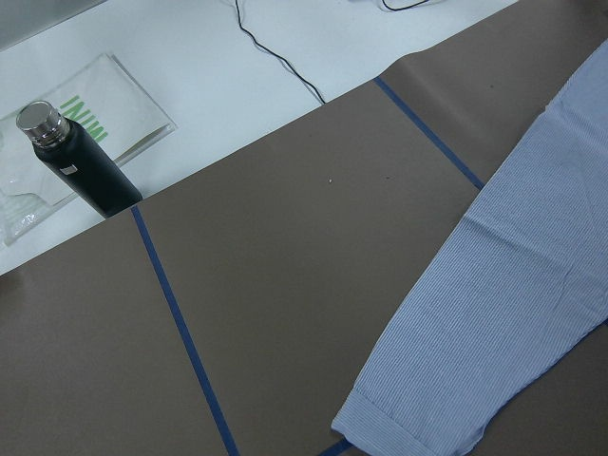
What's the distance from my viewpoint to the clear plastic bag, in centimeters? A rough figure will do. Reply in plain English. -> The clear plastic bag is at a depth of 89 centimeters.
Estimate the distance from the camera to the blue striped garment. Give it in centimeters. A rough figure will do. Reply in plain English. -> As far as I can tell, the blue striped garment is 49 centimeters from the camera.
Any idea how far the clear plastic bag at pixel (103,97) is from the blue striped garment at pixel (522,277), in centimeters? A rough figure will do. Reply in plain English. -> Between the clear plastic bag at pixel (103,97) and the blue striped garment at pixel (522,277), the distance is 82 centimeters.
